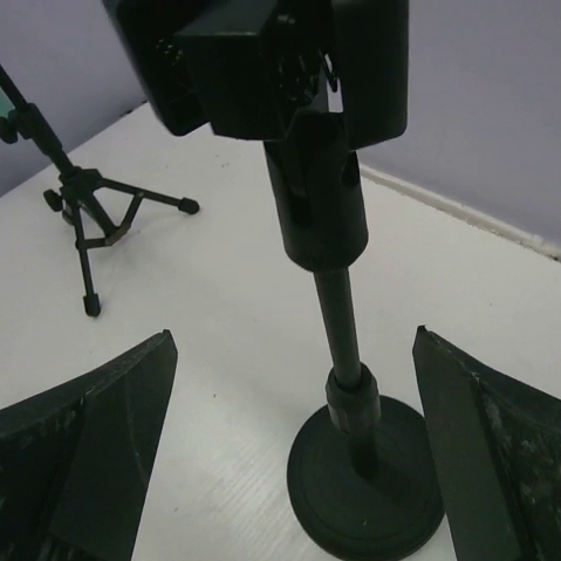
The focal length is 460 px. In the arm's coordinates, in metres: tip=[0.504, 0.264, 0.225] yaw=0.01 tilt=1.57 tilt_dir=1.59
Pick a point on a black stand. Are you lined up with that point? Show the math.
Black stand: at (24, 122)
Going straight down, the gripper lands at: (293, 344)
Offset right in the image ~ -0.234 m
Offset up in the image ~ 0.257 m
Image right, in the arm's axes = (cos(yaw), sin(yaw)) = (cos(0.01), sin(0.01)) = (1.000, 0.010)
Image up, in the arm's axes = (-sin(yaw), cos(yaw)) = (-0.010, 1.000)
Move = offset right * image right + offset up * image up = -0.234 * (1.000, 0.010) + 0.257 * (-0.010, 1.000) = (-0.237, 0.255) m
New position = tip + move = (0.504, 0.264) + (-0.237, 0.255) = (0.267, 0.519) m
Distance to move = sqrt((-0.237)**2 + 0.255**2) = 0.348 m
Lined up (within 0.02 m)? 0.348 >= 0.02, so no
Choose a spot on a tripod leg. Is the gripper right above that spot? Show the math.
Tripod leg: at (91, 301)
Going straight down, the gripper lands at: (293, 344)
Offset right in the image ~ -0.229 m
Offset up in the image ~ 0.186 m
Image right, in the arm's axes = (cos(yaw), sin(yaw)) = (cos(0.01), sin(0.01)) = (1.000, 0.010)
Image up, in the arm's axes = (-sin(yaw), cos(yaw)) = (-0.010, 1.000)
Move = offset right * image right + offset up * image up = -0.229 * (1.000, 0.010) + 0.186 * (-0.010, 1.000) = (-0.231, 0.184) m
New position = tip + move = (0.504, 0.264) + (-0.231, 0.184) = (0.273, 0.448) m
Distance to move = sqrt((-0.231)**2 + 0.184**2) = 0.295 m
Lined up (within 0.02 m)? 0.295 >= 0.02, so no
